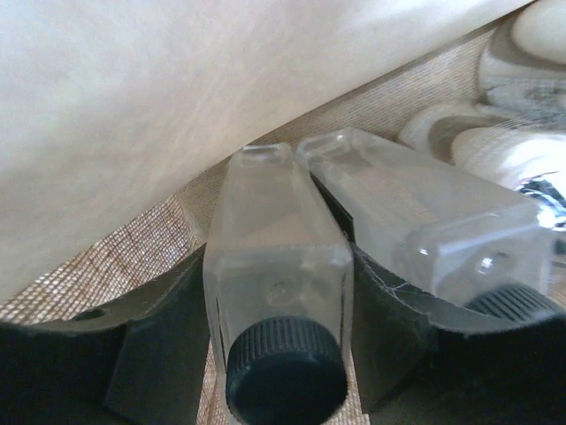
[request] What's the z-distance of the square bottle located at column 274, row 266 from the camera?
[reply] 0.104 m
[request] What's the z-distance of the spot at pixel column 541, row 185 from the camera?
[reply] 0.133 m
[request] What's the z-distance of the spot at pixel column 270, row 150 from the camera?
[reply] 0.231 m
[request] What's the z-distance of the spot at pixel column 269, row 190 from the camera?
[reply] 0.158 m
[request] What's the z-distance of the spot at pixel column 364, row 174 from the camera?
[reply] 0.158 m
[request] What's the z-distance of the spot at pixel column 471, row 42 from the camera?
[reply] 0.216 m
